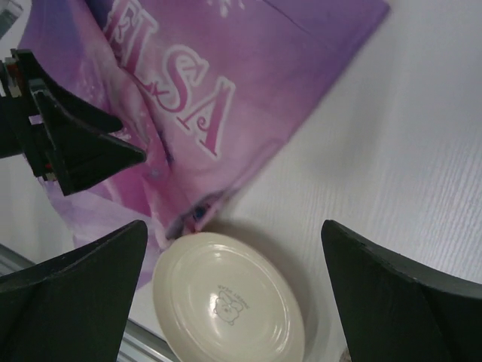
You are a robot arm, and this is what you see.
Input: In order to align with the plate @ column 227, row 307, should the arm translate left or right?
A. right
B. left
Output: B. left
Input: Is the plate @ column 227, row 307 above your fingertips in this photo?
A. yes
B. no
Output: B. no
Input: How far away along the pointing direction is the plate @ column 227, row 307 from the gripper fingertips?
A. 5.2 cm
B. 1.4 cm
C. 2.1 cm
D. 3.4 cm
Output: D. 3.4 cm
